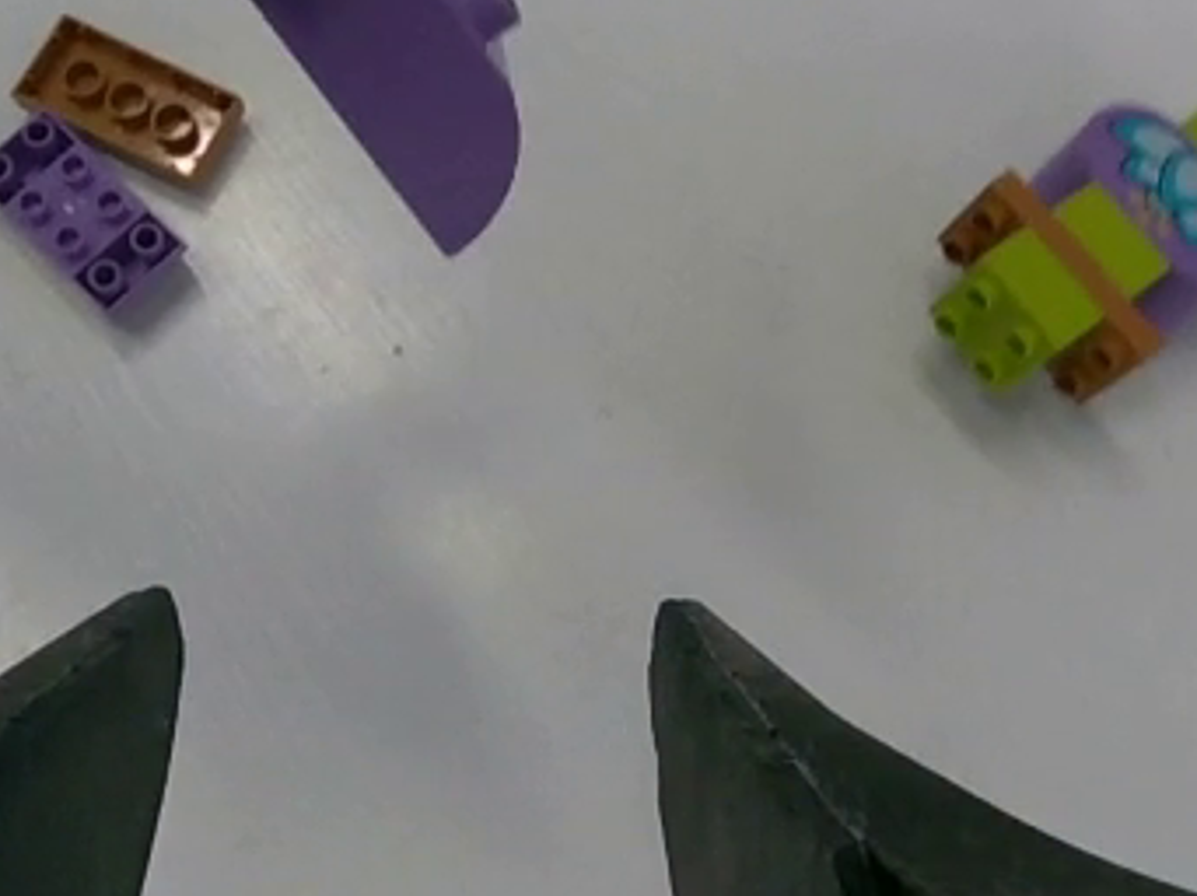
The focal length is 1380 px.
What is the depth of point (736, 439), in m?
0.40
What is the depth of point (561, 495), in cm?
39.5
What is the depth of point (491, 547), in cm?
39.1
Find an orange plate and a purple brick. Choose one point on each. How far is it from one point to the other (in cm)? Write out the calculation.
Orange plate: at (169, 120), depth: about 41.7 cm
Purple brick: at (54, 183), depth: about 39.9 cm
Offset in the image plane: about 3.7 cm
Depth offset = 41.7 - 39.9 = 1.8 cm
Total distance = sqrt(offset in the image plane^2 + depth offset^2) = sqrt(3.7^2 + 1.8^2) = 4.1 cm
